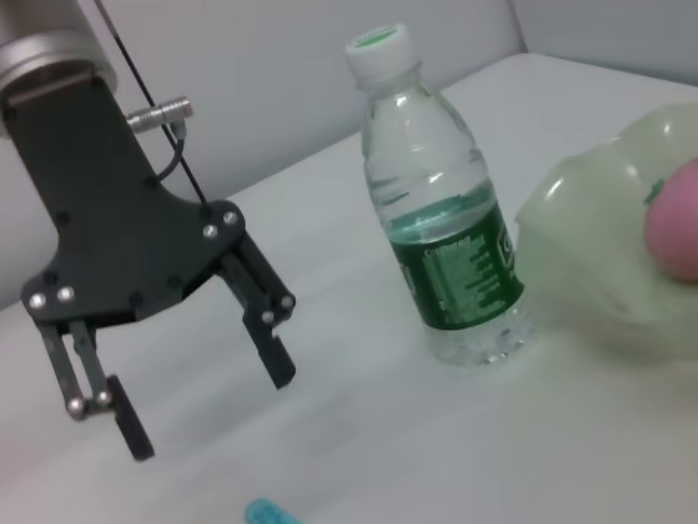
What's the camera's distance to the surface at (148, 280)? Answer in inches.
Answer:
~13.7 in
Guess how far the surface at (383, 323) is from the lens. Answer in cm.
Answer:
~54.9 cm
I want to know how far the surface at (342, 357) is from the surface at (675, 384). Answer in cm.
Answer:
~20.1 cm
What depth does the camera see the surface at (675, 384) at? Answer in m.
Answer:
~0.402 m
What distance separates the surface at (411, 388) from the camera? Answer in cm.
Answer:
~47.8 cm
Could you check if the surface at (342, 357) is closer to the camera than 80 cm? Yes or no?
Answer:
yes
